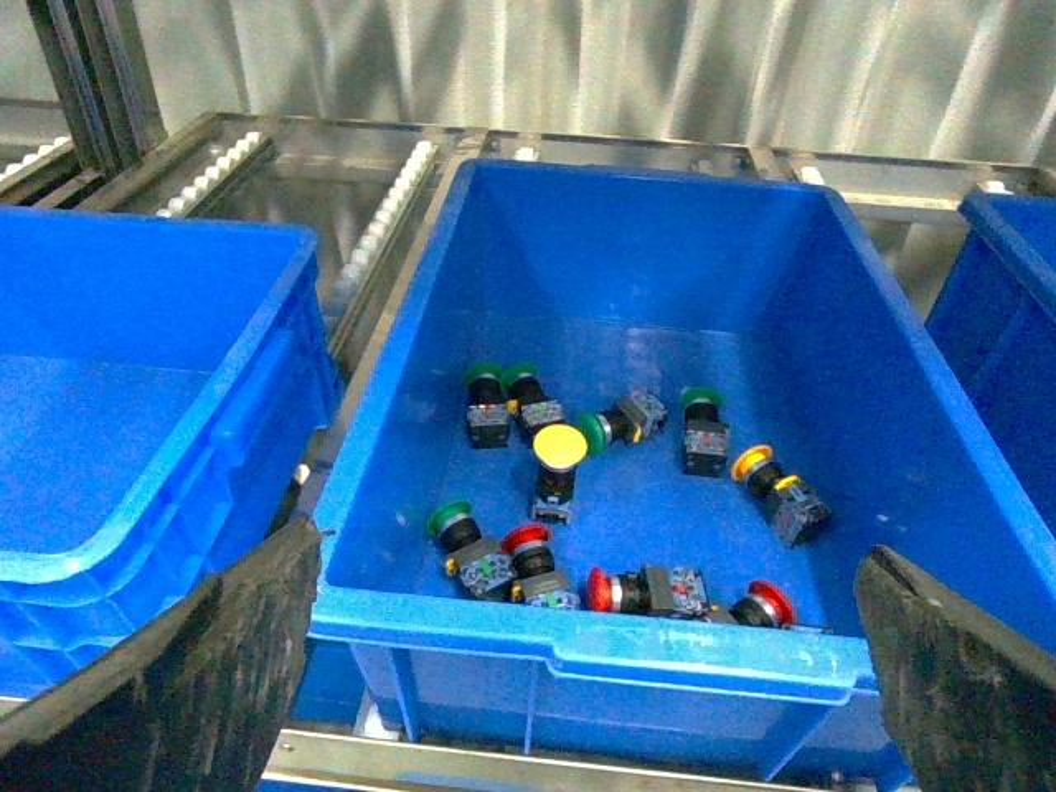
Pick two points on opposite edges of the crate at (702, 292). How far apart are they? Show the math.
True size ≈ 36.1 cm
Edges: (347, 442), (1030, 504)
Size in pixels = √((1030 − 347)² + (504 − 442)²) = 686 px
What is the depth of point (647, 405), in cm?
60.2
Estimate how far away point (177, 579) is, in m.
0.366
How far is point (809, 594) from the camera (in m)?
0.488
